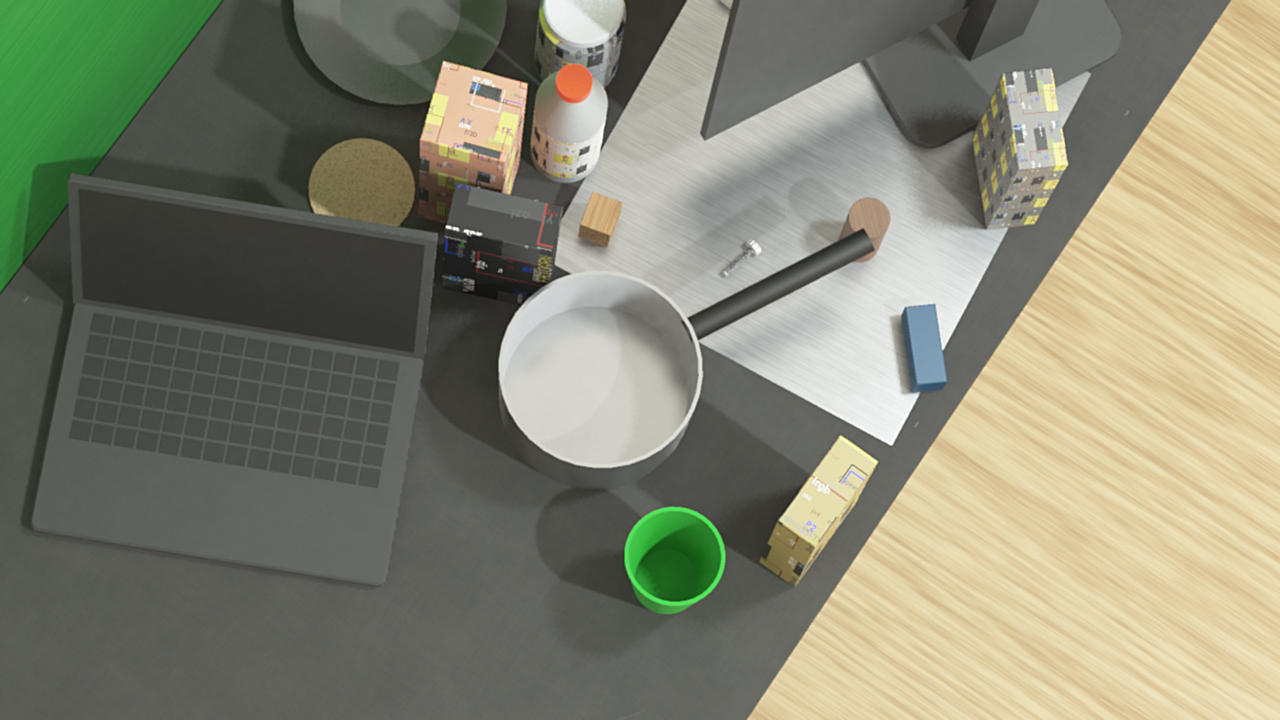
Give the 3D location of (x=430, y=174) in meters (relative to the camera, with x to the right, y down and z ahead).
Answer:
(-0.174, -0.154, 3.142)

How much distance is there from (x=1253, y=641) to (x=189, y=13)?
1493 millimetres

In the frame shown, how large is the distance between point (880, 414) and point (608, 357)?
0.785 ft

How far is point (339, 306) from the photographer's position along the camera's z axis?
10.390 feet

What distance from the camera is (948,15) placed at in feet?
10.661

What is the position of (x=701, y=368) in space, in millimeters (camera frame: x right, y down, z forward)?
(51, 7, 3149)

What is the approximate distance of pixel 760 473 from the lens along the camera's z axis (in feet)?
10.588

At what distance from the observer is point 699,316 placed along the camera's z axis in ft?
10.369

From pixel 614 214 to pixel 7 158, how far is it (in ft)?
1.762

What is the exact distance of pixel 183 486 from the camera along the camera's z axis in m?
3.181

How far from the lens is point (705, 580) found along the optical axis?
315.7 cm

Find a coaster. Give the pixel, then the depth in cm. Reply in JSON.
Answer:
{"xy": [362, 183], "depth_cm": 326.7}

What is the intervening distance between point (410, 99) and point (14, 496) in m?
0.483

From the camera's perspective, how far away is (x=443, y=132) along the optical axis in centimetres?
306.2

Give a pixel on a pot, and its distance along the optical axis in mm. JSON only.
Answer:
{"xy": [621, 367], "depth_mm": 3239}

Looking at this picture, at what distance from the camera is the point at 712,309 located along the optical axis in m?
3.160
